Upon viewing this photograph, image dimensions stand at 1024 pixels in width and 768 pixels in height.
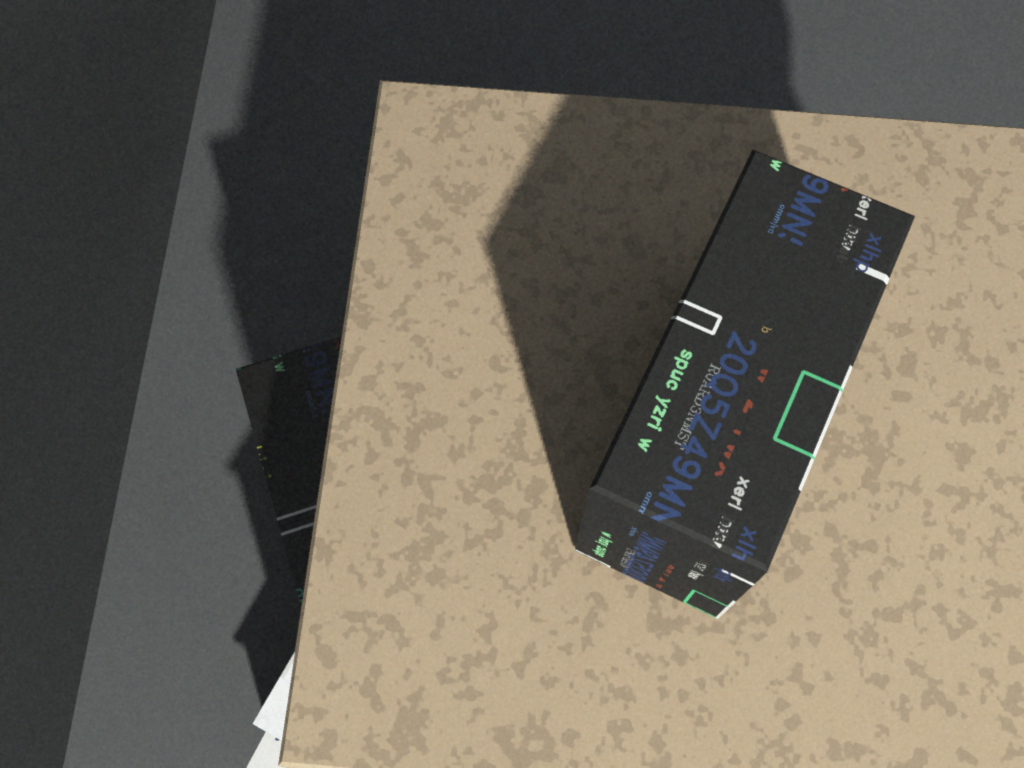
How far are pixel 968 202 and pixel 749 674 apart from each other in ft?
0.36

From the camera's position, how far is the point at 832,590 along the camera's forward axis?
0.22 m

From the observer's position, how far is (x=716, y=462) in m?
0.18

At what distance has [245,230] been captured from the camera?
1.286ft

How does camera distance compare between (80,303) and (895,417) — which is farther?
(80,303)

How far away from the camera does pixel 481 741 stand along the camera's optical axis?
0.686 feet

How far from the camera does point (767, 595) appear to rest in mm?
218

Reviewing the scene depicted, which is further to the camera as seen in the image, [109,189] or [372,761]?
[109,189]

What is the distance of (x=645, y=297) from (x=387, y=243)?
0.06m

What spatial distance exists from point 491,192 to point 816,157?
0.07 m

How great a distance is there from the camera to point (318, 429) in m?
0.27

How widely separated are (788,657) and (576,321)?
77mm

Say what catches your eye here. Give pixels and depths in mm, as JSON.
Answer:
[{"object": "box", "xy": [742, 386], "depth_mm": 183}]

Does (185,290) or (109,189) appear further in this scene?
(185,290)

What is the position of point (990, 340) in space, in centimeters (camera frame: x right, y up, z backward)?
(9.7, 0.9, -23.6)

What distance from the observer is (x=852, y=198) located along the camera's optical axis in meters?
0.20

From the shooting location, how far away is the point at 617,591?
21.8cm

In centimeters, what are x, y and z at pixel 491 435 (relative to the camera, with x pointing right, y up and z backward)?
(-0.4, -1.0, -22.9)
